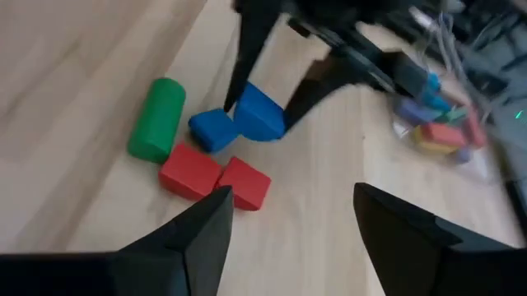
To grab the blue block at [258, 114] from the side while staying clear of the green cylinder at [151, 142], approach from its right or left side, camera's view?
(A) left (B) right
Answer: (B)
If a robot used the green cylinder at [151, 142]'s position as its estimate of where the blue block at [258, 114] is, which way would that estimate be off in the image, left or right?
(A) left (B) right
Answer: (A)
